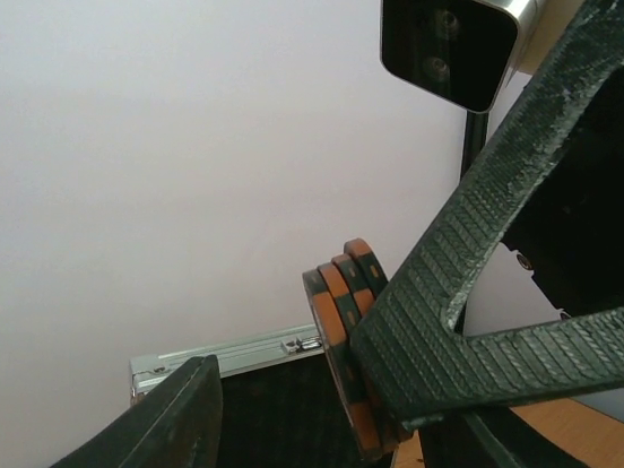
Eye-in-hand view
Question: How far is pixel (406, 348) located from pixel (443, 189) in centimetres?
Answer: Between pixel (406, 348) and pixel (443, 189), the distance is 78.1 cm.

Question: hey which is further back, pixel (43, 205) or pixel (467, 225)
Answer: Looking at pixel (43, 205) and pixel (467, 225), the one further back is pixel (43, 205).

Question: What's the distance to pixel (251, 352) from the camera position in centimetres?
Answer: The distance from the camera to pixel (251, 352) comes out to 27.5 cm.

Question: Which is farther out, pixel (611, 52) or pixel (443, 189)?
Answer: Of pixel (611, 52) and pixel (443, 189), the camera is farther from pixel (443, 189).

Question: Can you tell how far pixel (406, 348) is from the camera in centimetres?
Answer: The distance from the camera to pixel (406, 348) is 7.1 cm.

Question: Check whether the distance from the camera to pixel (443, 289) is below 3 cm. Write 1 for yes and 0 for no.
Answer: 0

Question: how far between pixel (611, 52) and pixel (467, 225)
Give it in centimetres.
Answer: The real-world distance between pixel (611, 52) and pixel (467, 225) is approximately 3.5 cm.

